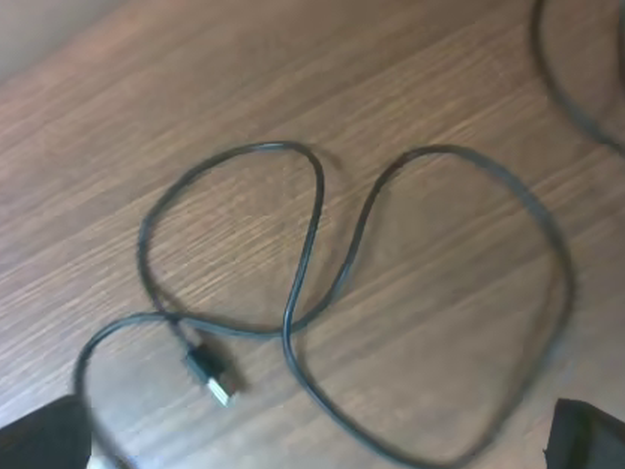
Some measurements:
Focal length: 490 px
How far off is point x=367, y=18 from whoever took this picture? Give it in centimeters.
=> 26.7 cm.
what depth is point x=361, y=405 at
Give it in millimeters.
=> 213 mm.
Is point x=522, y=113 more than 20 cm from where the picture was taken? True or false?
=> True.
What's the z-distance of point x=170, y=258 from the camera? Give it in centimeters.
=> 24.7 cm.
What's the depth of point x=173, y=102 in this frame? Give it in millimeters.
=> 273 mm.
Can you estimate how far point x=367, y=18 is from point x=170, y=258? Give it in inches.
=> 6.6 in.
